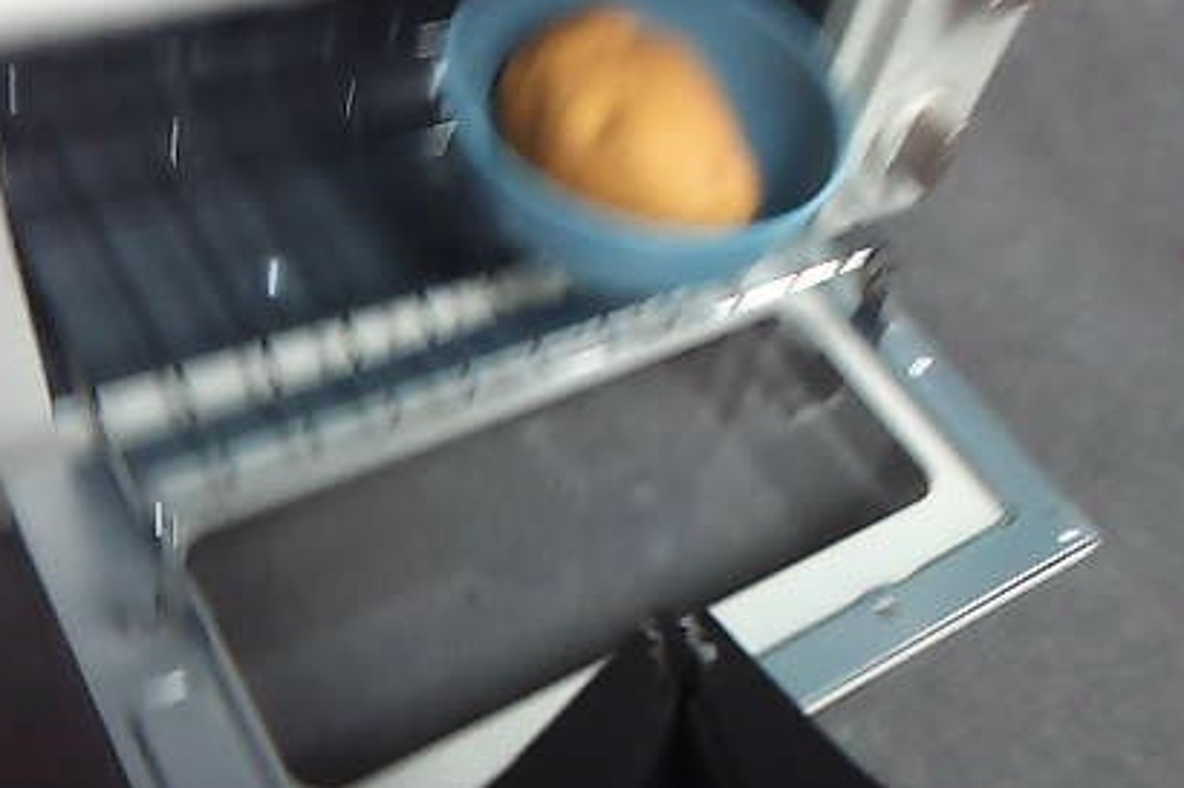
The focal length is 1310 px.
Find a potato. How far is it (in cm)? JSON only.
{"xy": [610, 99], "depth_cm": 38.0}
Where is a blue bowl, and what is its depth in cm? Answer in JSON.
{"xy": [758, 41], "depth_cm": 42.4}
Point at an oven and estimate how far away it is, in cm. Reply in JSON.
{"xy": [347, 474], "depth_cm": 43.6}
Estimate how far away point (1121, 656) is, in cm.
46.7
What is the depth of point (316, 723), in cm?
38.6
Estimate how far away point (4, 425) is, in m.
0.34
